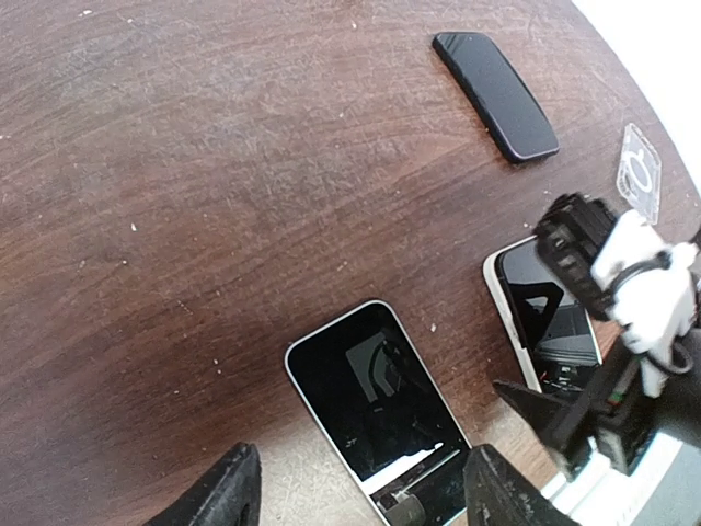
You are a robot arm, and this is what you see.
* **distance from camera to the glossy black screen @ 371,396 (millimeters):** 201
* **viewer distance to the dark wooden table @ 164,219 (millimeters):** 198
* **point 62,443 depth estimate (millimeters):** 148
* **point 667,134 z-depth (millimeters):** 443
